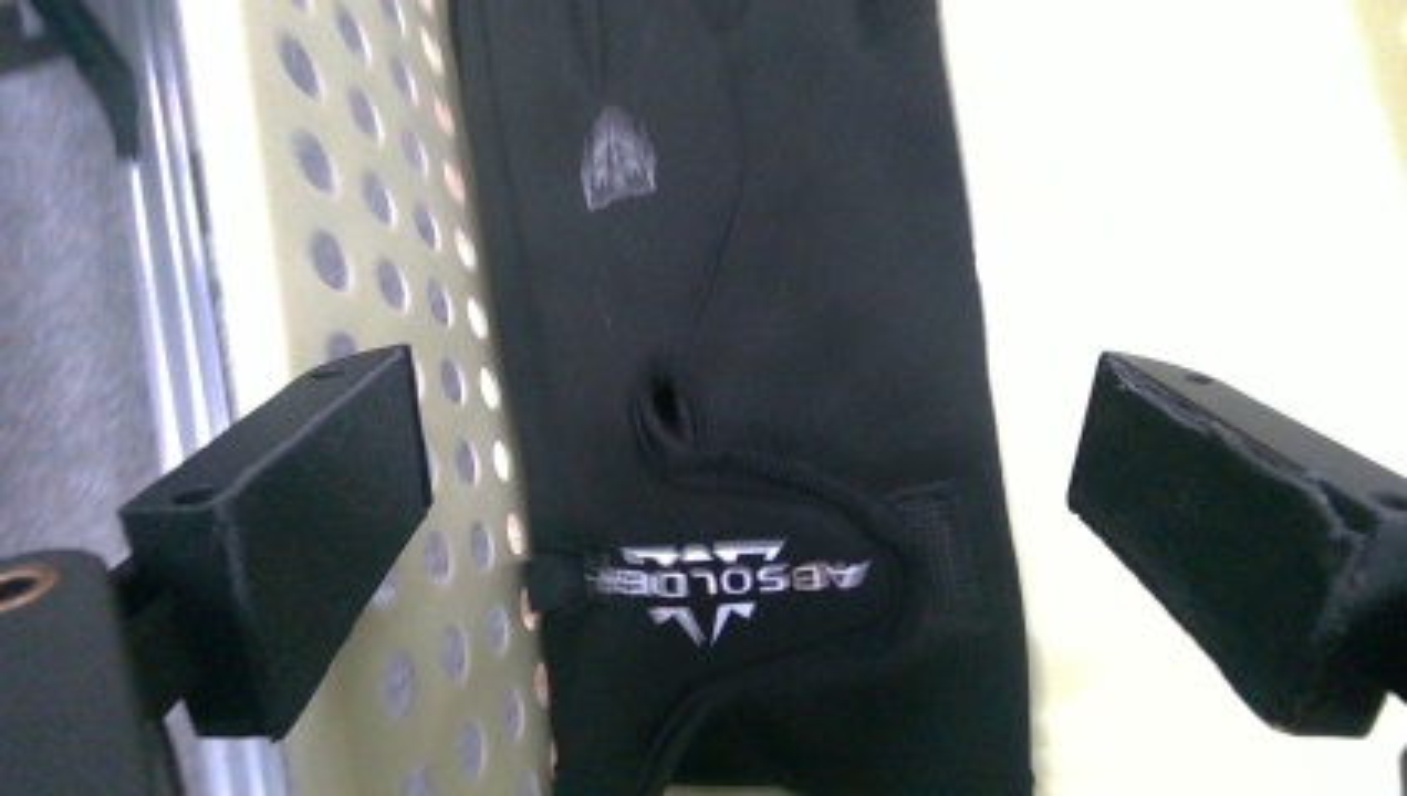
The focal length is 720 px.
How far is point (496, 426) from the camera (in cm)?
14.3
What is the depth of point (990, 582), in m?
0.131
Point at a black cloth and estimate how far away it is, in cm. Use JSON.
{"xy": [774, 588], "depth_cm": 12.8}
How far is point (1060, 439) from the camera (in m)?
0.152
